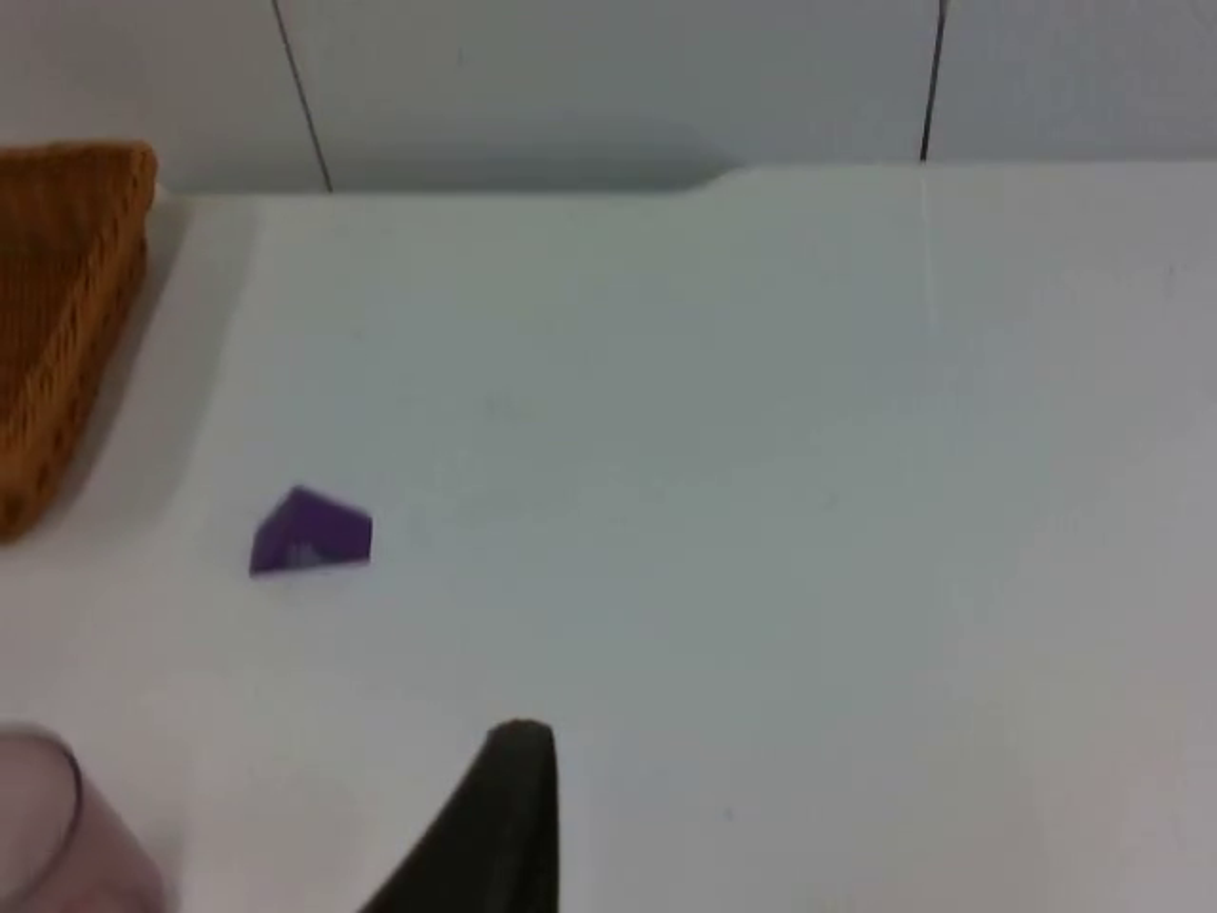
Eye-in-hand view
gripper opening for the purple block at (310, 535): 1.6 inches
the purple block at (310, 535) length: 2.2 inches
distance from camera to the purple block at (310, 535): 21.9 inches
